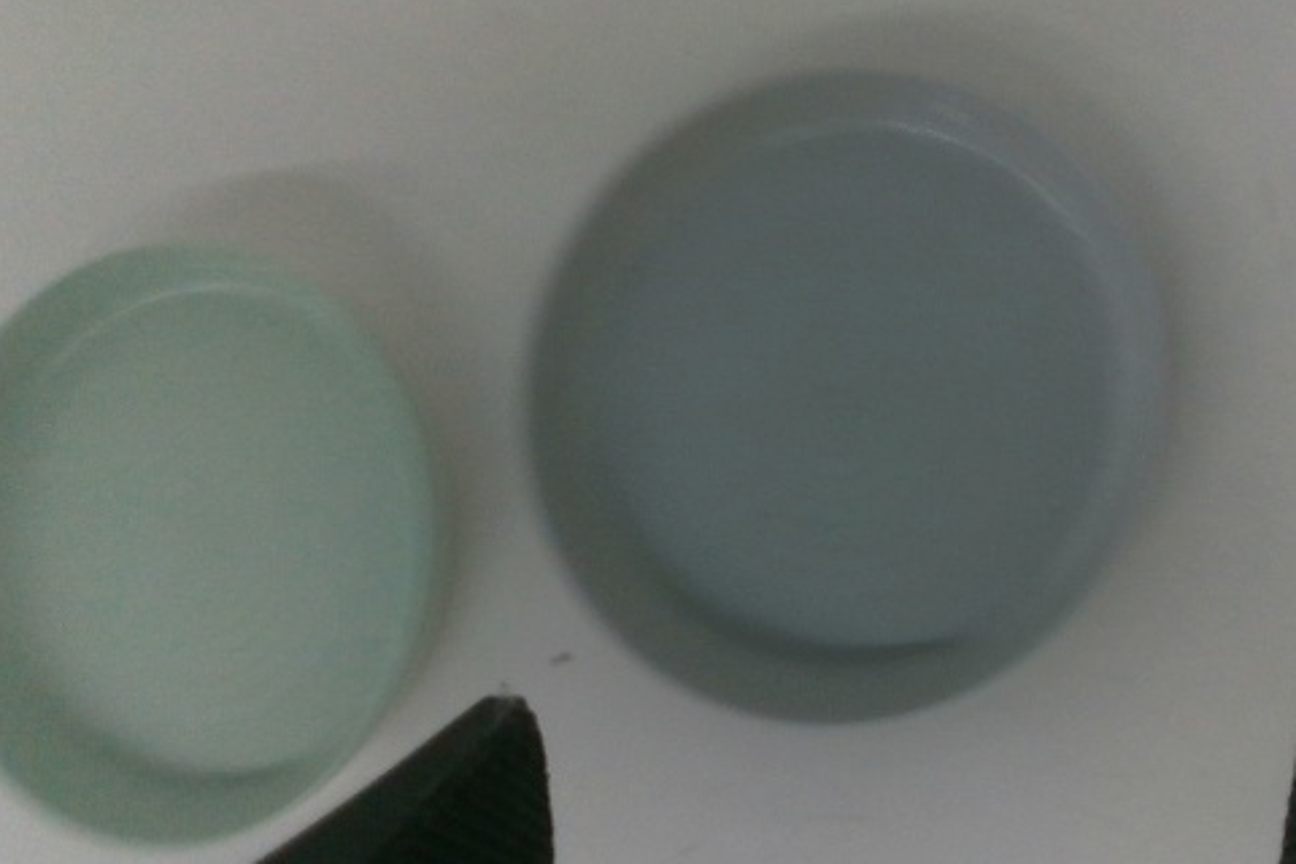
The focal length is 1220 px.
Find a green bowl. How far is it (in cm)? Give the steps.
Pixel: (203, 525)
Edge pixels: (218, 249), (218, 835)
Size in the image = 835 − 249 = 586 px
Real size ≈ 19.0 cm
Depth = focal length × real size / size in the image = 1220 × 19.0 / 586 = 39.6 cm
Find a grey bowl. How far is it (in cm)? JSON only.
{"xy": [838, 392], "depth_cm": 35.5}
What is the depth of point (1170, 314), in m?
0.336
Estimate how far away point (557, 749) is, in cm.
36.8
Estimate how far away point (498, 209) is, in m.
0.390
